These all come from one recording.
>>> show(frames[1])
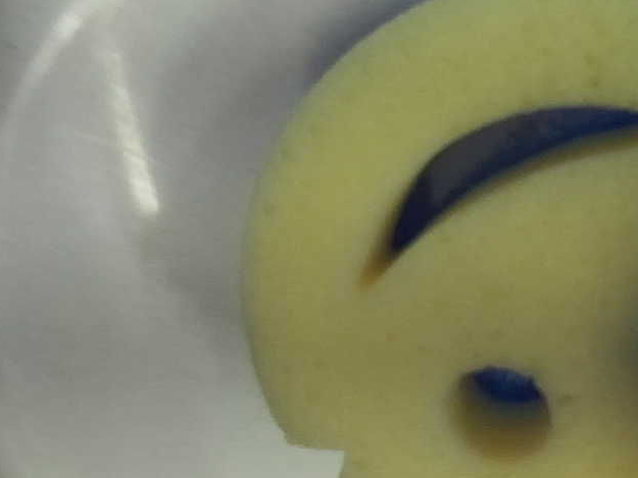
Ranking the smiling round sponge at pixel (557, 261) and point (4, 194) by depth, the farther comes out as point (4, 194).
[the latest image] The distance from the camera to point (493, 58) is 14.2 cm.
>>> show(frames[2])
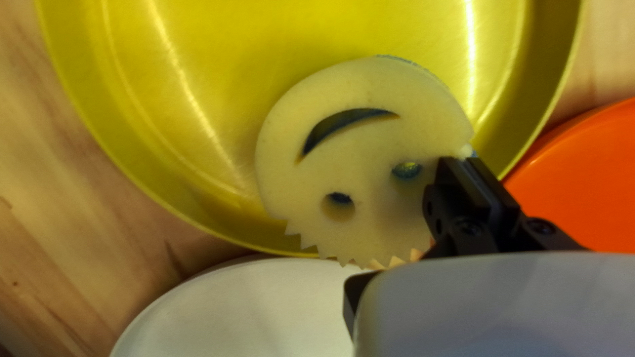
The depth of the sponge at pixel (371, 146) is 14.8 cm.
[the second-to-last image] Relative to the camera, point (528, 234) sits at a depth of 14.9 cm.
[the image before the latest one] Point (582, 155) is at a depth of 14.4 cm.
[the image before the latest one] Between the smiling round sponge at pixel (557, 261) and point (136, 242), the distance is 9.1 cm.
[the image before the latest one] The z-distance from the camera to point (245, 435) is 23.2 cm.
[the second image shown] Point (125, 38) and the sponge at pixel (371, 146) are 13.3 cm apart.
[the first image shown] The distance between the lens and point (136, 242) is 21.1 cm.
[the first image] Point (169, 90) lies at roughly 19.7 cm from the camera.
